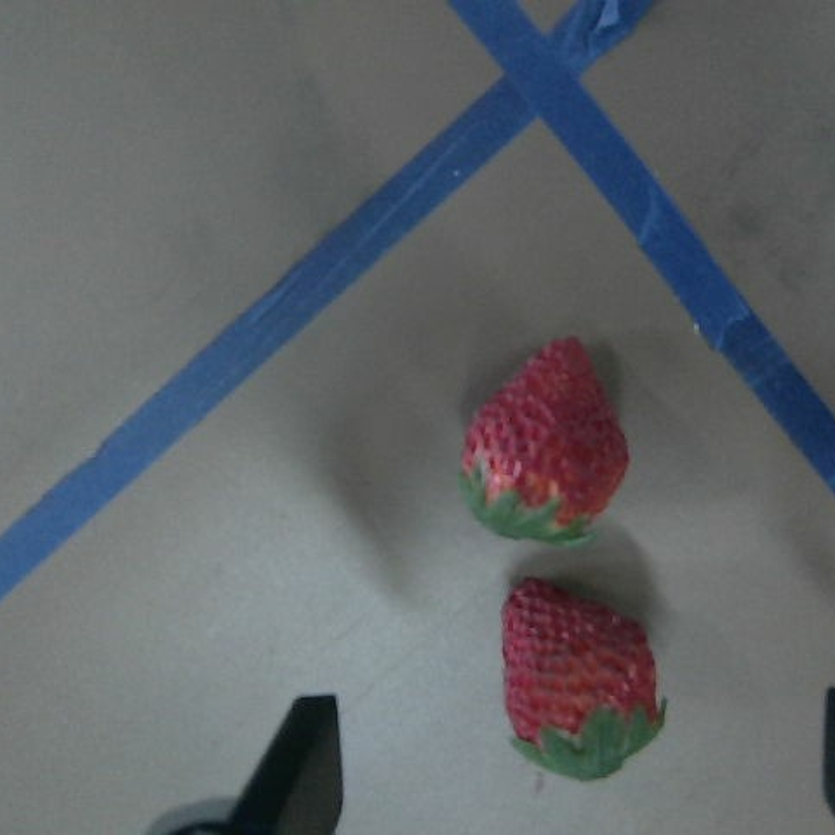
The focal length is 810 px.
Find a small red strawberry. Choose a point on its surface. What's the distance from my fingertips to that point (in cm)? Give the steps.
Where the fingertips would meet: at (577, 711), depth ≈ 16.0 cm
Small red strawberry: at (585, 712), depth ≈ 15.0 cm
Ahead = object depth − fingertip depth = 15.0 − 16.0 = -1.0 cm
Right of the fingertips ≈ 0.1 cm
Down from the fingertips ≈ -0.4 cm
Distance = √(ahead² + right² + down²) = √((-1.0)² + 0.1² + (-0.4)²) = 1.1 cm
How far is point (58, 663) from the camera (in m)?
0.176
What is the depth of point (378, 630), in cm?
17.7
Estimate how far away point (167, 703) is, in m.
0.178
